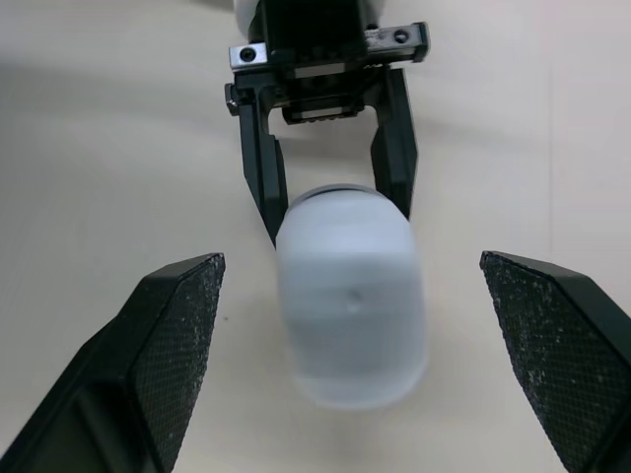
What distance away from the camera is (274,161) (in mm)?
164

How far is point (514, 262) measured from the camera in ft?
0.287

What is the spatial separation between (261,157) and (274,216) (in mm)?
26

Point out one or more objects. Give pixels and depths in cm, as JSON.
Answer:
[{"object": "case", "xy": [353, 305], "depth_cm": 11.7}]

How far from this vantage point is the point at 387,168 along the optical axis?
16.5 centimetres

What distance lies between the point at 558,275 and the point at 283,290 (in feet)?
0.261

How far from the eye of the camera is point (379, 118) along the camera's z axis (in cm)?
17.9

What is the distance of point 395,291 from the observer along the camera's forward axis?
0.121 m

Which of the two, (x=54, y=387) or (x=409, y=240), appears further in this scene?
(x=409, y=240)

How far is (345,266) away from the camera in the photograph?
11.9 cm

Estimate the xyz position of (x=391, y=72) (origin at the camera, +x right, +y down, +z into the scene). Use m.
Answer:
(0.032, -0.072, 0.166)

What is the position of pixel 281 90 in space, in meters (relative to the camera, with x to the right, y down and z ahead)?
(-0.016, -0.065, 0.168)

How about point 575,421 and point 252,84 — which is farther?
point 252,84

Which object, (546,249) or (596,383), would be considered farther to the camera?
(546,249)

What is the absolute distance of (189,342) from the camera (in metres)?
0.078

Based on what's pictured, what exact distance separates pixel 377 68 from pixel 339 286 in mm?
103

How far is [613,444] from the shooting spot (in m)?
0.061
